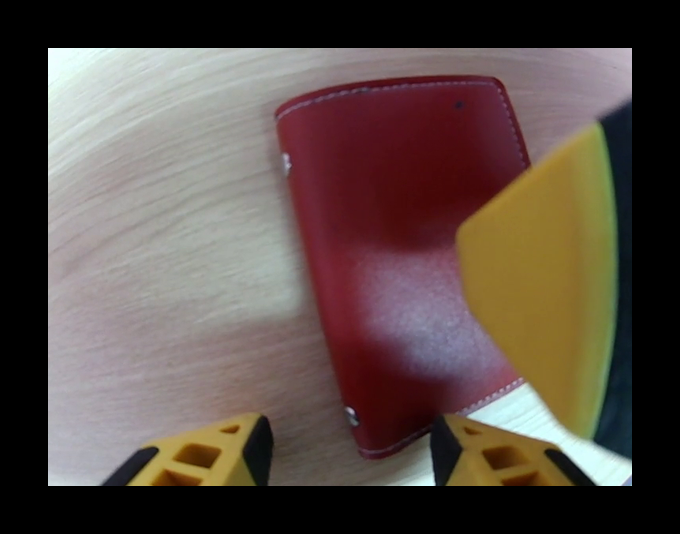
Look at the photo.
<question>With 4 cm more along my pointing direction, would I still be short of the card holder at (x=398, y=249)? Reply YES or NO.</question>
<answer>NO.</answer>
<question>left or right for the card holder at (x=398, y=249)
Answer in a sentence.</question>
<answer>The card holder at (x=398, y=249) lies to the gripper's right.</answer>
